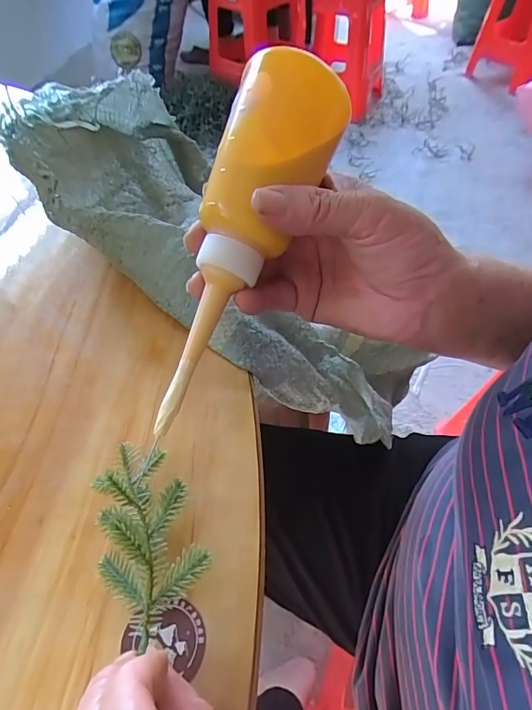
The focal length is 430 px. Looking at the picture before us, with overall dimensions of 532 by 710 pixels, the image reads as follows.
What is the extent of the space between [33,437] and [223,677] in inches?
5.97

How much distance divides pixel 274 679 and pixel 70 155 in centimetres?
80.6

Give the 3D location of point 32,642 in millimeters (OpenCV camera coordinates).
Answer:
(-98, 120, 178)

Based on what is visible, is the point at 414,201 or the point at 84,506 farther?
the point at 414,201

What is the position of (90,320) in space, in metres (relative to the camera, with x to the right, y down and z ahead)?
(-0.117, -0.023, 0.283)

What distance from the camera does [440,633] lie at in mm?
202

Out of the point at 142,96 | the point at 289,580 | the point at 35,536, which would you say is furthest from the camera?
the point at 142,96

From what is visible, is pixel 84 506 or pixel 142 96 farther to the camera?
pixel 142 96

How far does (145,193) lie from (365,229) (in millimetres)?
247

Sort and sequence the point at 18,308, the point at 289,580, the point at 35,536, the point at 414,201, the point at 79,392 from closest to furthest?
the point at 35,536
the point at 79,392
the point at 18,308
the point at 289,580
the point at 414,201

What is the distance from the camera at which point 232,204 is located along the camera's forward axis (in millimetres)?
186

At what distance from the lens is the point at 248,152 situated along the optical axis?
0.179 metres

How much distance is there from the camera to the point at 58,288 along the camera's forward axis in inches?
11.93

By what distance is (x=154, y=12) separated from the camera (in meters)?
2.095

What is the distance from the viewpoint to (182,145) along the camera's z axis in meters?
0.470

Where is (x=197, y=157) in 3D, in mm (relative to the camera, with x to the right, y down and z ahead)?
(-78, -227, 491)

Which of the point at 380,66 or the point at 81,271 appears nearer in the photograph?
the point at 81,271

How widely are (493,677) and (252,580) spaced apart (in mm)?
96

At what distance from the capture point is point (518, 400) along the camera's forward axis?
19.2cm

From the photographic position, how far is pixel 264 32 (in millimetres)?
2339

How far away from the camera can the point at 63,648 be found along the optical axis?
0.177 meters

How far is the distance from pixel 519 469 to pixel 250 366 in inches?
5.73

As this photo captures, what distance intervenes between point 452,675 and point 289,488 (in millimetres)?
169
